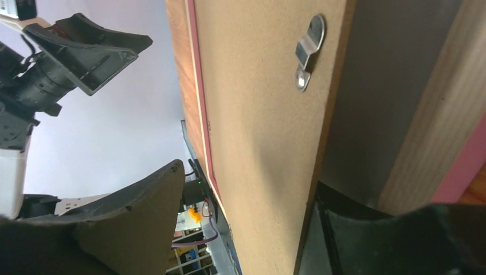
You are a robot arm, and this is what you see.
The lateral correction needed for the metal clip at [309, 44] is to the right.
